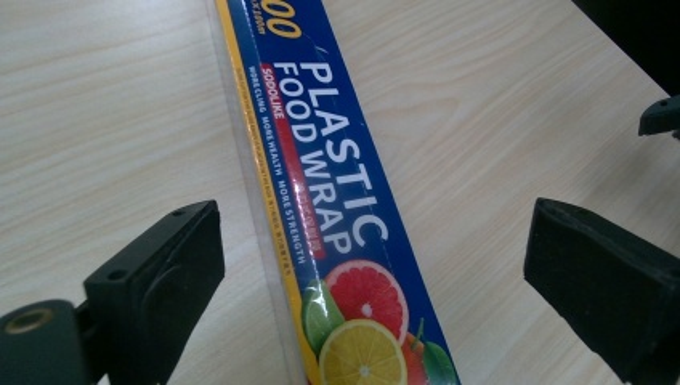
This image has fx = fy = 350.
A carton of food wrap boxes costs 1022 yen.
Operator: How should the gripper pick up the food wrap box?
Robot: Grip its long sides gently, without crushing it.
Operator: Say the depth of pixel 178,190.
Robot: Around 173 millimeters
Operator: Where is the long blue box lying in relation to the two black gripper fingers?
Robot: The long blue box is lying on the surface between the two black gripper fingers.
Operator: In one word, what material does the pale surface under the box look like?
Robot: Wood
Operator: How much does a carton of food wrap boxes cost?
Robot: A carton of food wrap boxes costs 1022 yen.
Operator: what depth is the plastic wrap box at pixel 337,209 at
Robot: Around 127 millimeters
